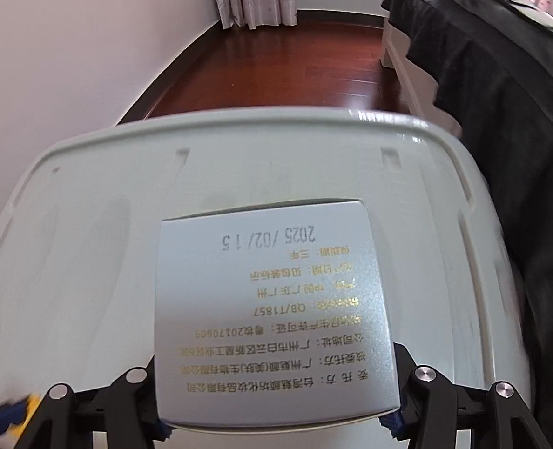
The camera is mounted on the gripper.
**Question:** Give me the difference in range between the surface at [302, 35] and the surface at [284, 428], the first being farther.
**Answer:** 50.1 in

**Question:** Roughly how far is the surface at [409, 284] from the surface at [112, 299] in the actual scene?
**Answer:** 9.9 in

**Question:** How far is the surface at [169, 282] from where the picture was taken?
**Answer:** 3.0 in

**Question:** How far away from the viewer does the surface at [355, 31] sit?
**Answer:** 53.6 in

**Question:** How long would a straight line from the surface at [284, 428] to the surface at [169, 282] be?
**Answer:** 2.0 in

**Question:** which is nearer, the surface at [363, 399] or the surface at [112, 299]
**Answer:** The surface at [363, 399]

